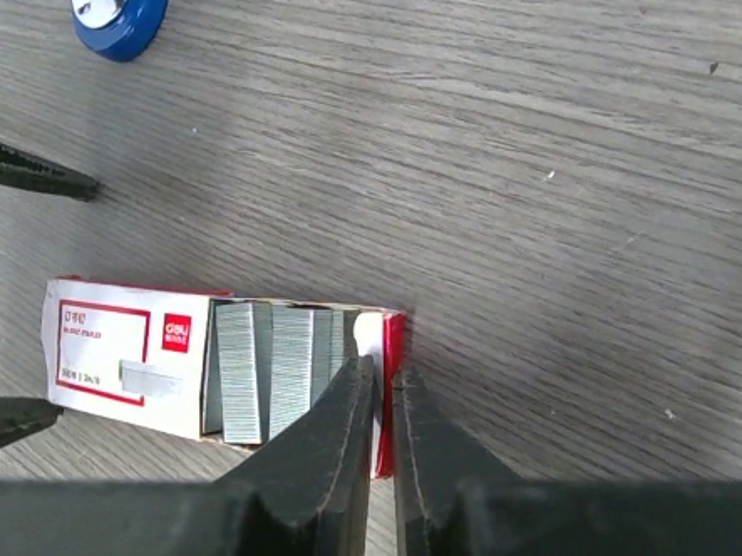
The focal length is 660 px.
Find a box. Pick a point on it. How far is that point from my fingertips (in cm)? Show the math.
Where the fingertips would meet: pixel (380, 376), depth ≈ 14.9 cm
Box: pixel (198, 365), depth ≈ 16.8 cm
Ahead = object depth − fingertip depth = 16.8 − 14.9 = 1.9 cm
Right of the fingertips ≈ -4.7 cm
Down from the fingertips ≈ 0.0 cm
Straight-line distance = √(ahead² + right² + down²) = √(1.9² + (-4.7)² + 0.0²) = 5.1 cm
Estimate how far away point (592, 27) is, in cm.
13.3
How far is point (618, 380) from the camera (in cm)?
13.0
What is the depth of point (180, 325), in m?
0.172
